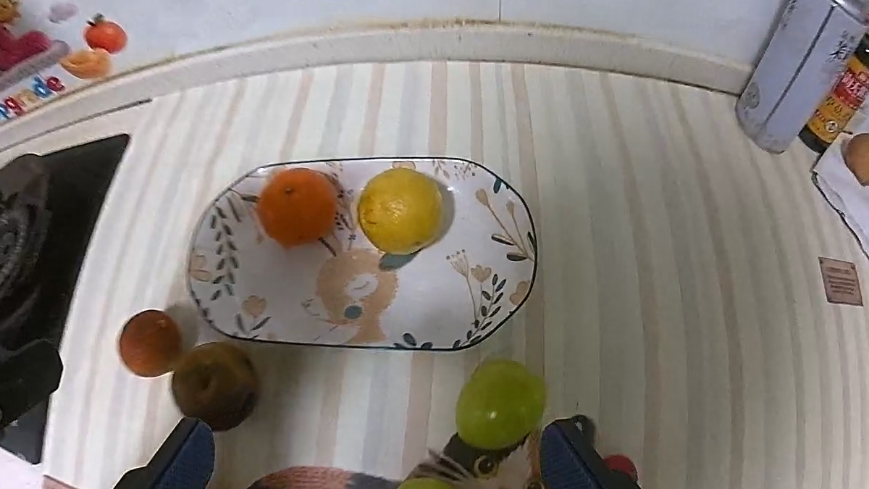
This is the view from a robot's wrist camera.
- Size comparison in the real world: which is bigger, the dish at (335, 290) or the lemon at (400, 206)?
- the dish
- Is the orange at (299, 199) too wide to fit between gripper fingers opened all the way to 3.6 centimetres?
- yes
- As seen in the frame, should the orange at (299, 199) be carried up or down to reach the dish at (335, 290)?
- down
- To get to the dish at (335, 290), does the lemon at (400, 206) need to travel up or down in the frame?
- down
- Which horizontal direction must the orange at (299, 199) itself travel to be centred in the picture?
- right
